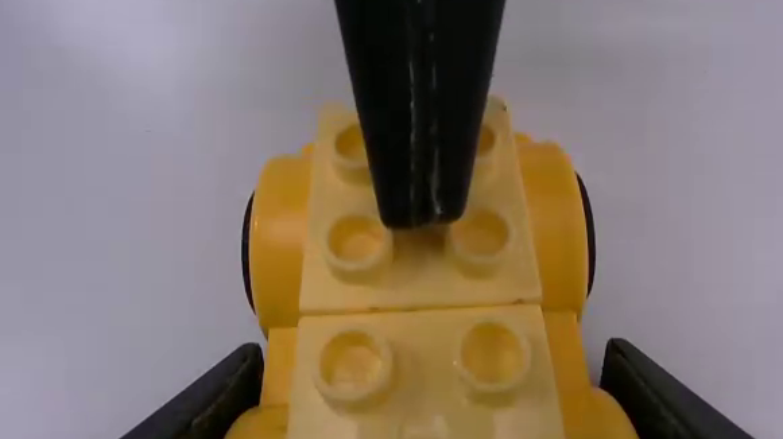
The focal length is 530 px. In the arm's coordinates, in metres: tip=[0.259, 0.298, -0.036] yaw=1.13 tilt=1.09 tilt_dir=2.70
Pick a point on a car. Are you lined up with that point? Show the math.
Car: at (419, 404)
Going straight down, the gripper lands at: (436, 374)
Error right in the picture ≈ -0.003 m
Error up in the picture ≈ -0.013 m
Picture right, in the arm's axes = (cos(yaw), sin(yaw)) = (cos(1.13), sin(1.13)) = (0.427, 0.904)
Picture up, in the arm's axes = (-sin(yaw), cos(yaw)) = (-0.904, 0.427)
Move = error right × picture right + error up × picture up = -0.003 × (0.427, 0.904) + (-0.013) × (-0.904, 0.427) = (0.010, -0.008) m
New position = tip + move = (0.259, 0.298) + (0.010, -0.008) = (0.269, 0.290) m
Distance to move = √(0.010² + (-0.008)²) = 0.013 m
Lined up (within 0.02 m)? 0.013 < 0.02, so yes
